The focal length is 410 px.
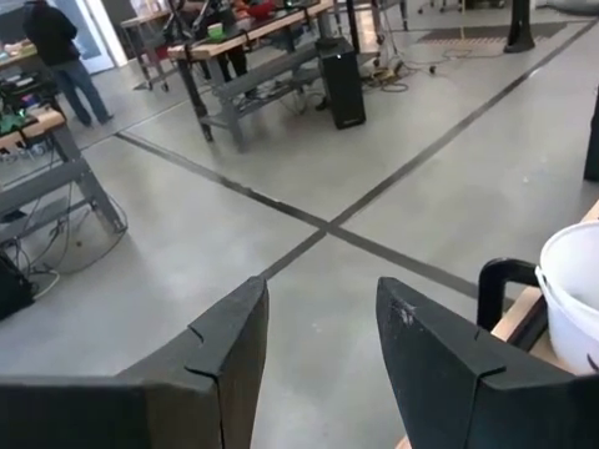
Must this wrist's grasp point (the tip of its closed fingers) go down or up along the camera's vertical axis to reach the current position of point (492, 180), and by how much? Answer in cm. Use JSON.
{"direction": "up", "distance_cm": 26.2}

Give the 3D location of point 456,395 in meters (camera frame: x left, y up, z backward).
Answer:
(-0.026, -0.028, -0.067)

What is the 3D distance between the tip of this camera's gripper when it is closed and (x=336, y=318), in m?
1.630

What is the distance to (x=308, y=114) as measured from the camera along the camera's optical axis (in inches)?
146.89

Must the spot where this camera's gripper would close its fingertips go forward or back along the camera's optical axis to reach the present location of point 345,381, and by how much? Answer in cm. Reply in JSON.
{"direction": "forward", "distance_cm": 133.4}

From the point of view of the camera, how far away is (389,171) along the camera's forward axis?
2557mm

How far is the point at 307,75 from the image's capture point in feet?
11.758

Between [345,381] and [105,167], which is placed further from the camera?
[105,167]

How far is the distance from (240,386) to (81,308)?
247.5cm

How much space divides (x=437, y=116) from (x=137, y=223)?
2.322m

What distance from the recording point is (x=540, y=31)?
3.987 metres

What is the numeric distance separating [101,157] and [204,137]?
122.3cm

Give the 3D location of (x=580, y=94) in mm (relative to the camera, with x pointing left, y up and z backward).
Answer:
(-1919, 889, -2785)

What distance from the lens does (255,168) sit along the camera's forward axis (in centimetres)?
307.7

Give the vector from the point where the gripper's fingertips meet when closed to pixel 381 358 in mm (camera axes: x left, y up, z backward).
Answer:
(-291, -471, -1371)

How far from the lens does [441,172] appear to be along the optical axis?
2.415m

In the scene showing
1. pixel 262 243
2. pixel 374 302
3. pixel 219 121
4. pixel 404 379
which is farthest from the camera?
pixel 219 121

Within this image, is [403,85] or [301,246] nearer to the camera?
[301,246]

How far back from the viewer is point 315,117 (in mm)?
3606

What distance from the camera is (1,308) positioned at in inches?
89.90

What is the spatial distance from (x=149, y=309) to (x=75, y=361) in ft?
1.308

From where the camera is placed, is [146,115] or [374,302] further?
[146,115]

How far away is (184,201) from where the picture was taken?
9.643ft

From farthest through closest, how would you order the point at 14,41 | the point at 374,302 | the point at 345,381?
the point at 14,41 → the point at 374,302 → the point at 345,381

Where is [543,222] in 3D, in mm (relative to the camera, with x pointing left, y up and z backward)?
(-1113, 8, -1861)

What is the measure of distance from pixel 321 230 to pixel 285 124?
173.9 cm

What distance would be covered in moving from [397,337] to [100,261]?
2790 mm
